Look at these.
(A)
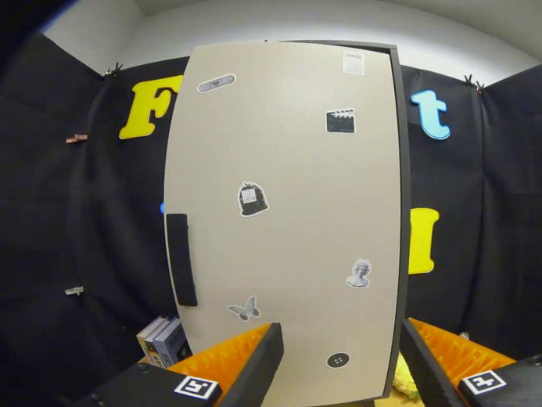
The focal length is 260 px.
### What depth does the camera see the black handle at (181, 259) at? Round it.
30 cm

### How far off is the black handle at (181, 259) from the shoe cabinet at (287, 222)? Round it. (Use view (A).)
14 cm

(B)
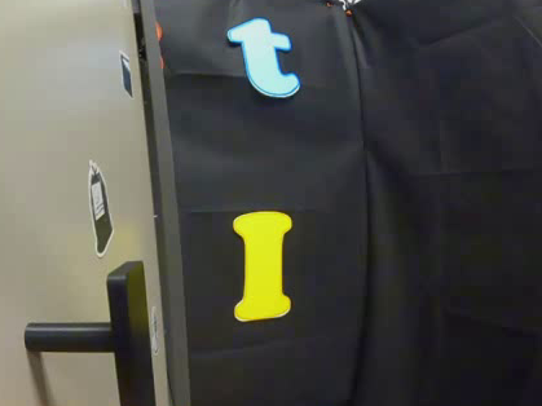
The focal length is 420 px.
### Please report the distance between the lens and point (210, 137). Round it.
100 cm

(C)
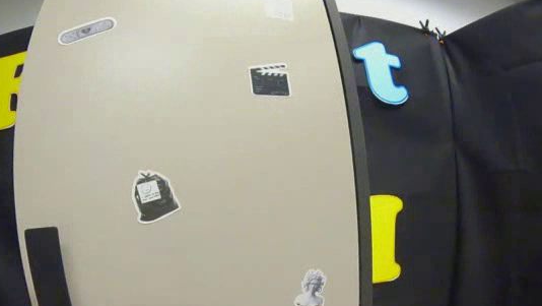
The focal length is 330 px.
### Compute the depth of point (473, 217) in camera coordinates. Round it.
95 cm

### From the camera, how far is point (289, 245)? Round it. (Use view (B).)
107 cm

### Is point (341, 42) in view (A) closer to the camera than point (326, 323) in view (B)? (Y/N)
Y

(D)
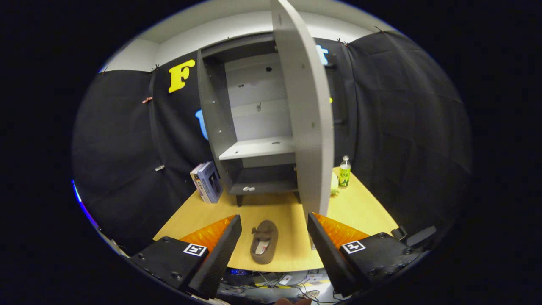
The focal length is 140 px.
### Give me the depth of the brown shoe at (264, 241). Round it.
40 cm

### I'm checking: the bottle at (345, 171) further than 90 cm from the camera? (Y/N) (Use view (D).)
N

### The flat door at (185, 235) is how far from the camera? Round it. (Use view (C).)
28 cm

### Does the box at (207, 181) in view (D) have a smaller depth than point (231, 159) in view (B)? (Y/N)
Y

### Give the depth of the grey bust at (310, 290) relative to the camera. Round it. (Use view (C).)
31 cm

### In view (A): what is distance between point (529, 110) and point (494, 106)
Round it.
23 cm

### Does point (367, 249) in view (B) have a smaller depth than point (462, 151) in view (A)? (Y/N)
N

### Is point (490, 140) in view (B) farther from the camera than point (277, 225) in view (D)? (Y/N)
Y

